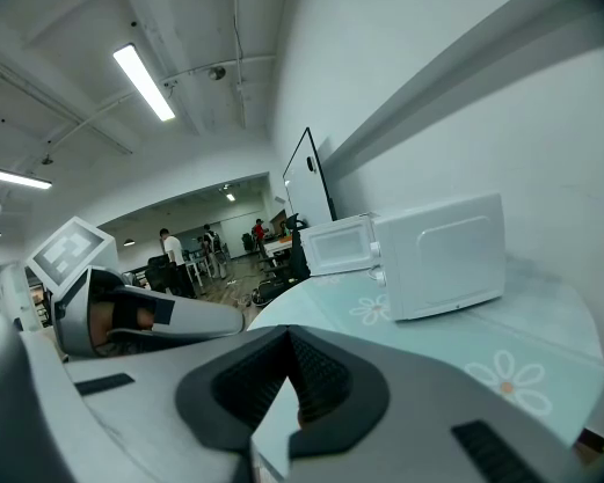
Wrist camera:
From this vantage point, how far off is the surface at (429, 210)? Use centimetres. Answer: 31.8 centimetres.
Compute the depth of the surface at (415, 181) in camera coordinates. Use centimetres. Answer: 85.7 centimetres.
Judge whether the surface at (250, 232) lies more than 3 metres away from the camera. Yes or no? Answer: Yes.
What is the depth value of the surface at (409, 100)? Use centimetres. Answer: 65.0 centimetres.
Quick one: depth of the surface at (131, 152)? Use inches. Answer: 93.7 inches.
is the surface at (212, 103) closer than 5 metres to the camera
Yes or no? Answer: Yes.
